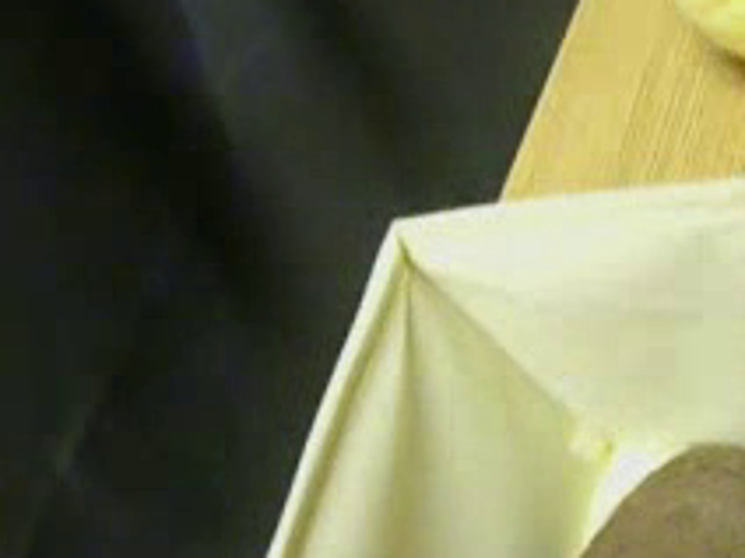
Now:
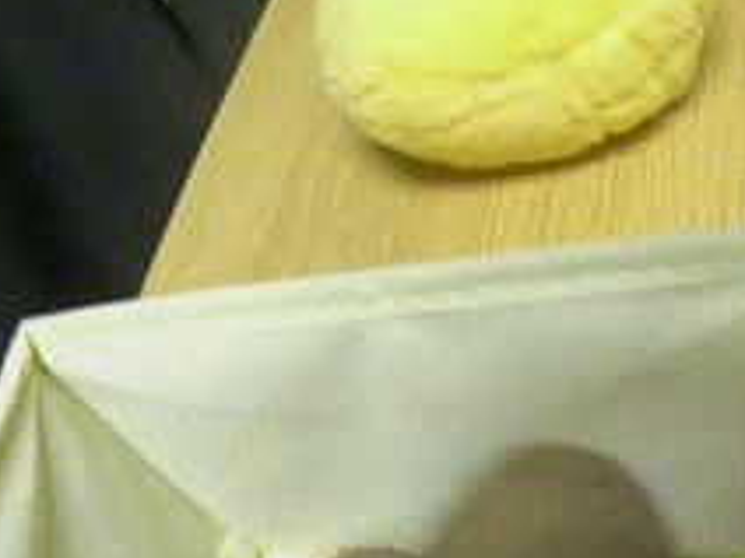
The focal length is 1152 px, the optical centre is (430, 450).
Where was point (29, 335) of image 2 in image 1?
[400, 234]
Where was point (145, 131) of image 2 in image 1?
[499, 41]
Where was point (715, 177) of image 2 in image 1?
out of view
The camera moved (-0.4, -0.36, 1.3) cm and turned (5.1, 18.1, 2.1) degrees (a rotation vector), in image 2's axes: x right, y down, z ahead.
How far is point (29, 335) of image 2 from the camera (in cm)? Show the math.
Same point in image 1: (400, 234)
Lens distortion: too large to triangulate
Depth ~ 28.3 cm
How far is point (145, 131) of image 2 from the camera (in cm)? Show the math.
Same point in image 1: (499, 41)
Lens distortion: too large to triangulate
Depth ~ 88.0 cm
